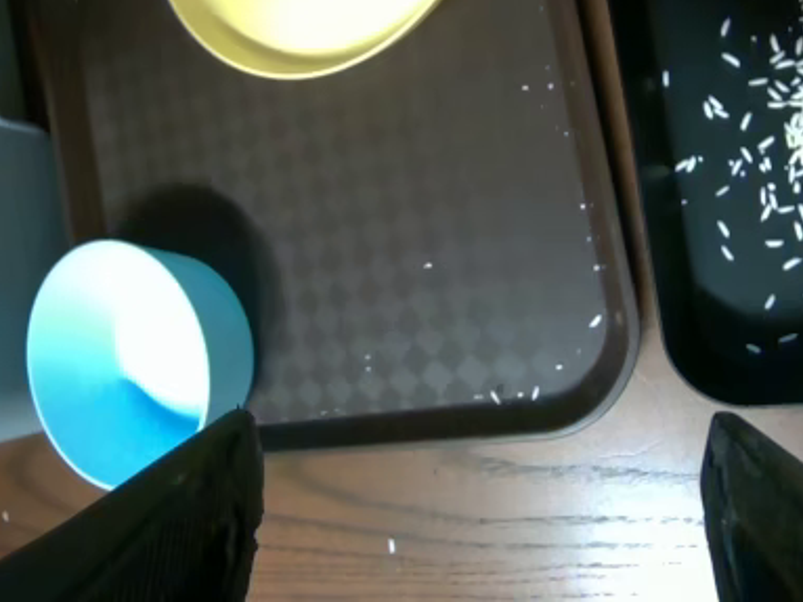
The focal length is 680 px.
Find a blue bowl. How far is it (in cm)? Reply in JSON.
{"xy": [141, 357], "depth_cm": 36.8}
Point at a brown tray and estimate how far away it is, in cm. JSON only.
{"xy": [388, 194], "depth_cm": 31.3}
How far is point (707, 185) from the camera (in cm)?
26.1
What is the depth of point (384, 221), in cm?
31.4
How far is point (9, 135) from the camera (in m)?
0.38
